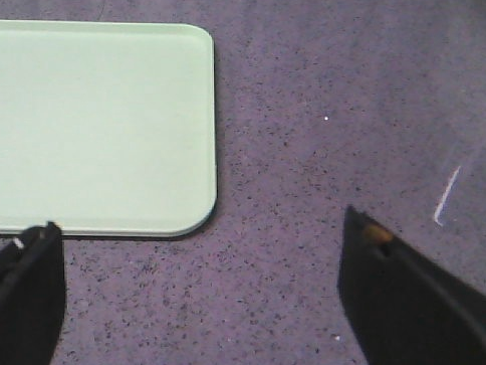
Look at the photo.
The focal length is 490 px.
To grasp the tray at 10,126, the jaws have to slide left.
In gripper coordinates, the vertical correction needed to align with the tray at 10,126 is 0.080 meters down.
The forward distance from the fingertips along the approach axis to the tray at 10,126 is 0.294 meters.
